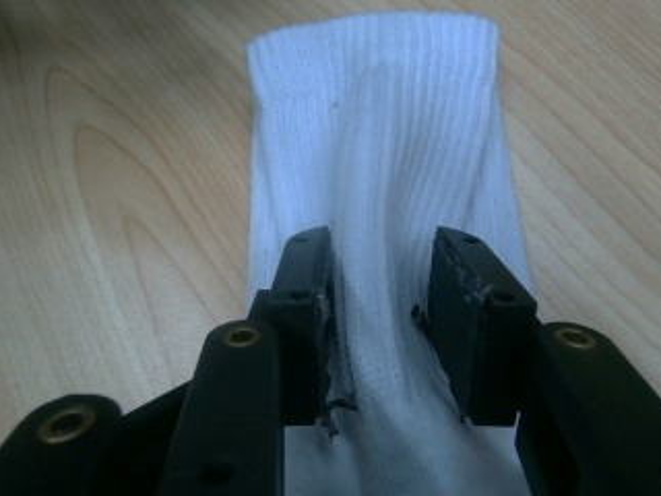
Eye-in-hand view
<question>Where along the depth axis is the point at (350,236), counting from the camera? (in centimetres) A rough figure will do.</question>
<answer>9</answer>
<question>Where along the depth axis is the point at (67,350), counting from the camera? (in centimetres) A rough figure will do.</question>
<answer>12</answer>
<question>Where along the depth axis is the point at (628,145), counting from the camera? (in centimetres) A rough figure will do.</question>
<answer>12</answer>
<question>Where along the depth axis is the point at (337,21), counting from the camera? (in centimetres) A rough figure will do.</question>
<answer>12</answer>
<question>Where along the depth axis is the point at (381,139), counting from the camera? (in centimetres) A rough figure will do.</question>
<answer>10</answer>
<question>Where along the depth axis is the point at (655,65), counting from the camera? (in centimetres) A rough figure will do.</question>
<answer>13</answer>
